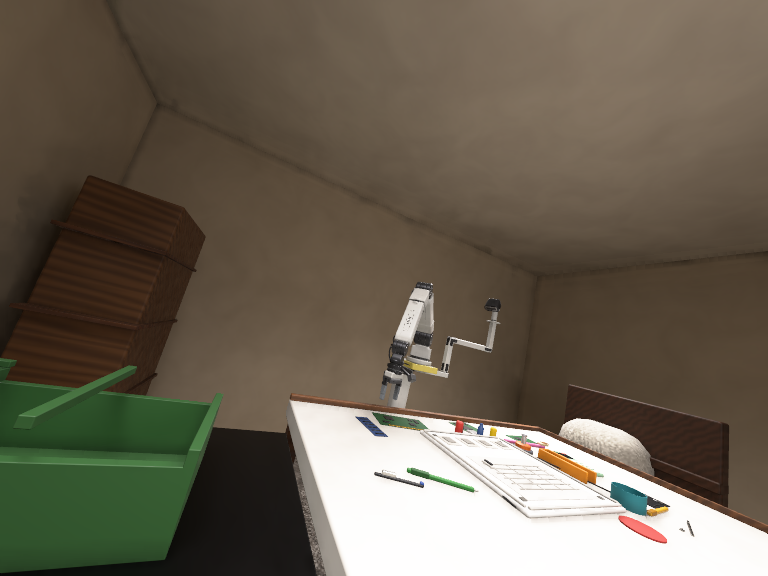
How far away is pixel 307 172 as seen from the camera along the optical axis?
260.1 cm

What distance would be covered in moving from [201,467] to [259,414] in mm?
1750

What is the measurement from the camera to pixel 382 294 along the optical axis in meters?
2.847

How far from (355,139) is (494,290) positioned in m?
2.486

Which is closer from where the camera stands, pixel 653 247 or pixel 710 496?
pixel 710 496

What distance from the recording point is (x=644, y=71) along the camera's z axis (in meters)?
1.161

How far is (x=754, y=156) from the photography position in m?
1.408

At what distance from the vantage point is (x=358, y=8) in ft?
3.895

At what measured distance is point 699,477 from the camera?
5.039 feet

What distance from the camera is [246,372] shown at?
89.87 inches

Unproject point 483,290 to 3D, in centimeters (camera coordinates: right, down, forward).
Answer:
(125.1, 3.1, 343.1)

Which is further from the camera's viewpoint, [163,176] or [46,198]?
[163,176]

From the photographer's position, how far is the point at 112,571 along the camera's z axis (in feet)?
1.423

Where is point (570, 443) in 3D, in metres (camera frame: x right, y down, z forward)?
(1.149, 0.958, 1.681)

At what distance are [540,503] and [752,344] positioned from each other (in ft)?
8.698

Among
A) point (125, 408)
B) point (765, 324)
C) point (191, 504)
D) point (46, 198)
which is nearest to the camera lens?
point (191, 504)

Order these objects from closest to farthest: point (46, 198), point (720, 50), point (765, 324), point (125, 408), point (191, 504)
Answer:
point (191, 504), point (125, 408), point (720, 50), point (46, 198), point (765, 324)

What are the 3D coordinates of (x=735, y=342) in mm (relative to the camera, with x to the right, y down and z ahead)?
(2739, 425, 2127)

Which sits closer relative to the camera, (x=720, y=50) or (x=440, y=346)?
(x=720, y=50)

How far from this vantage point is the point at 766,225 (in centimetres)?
185.9

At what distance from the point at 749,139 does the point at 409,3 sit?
5.736 feet

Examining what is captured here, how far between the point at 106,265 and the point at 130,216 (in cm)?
27.9

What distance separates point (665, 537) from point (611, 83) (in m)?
1.722
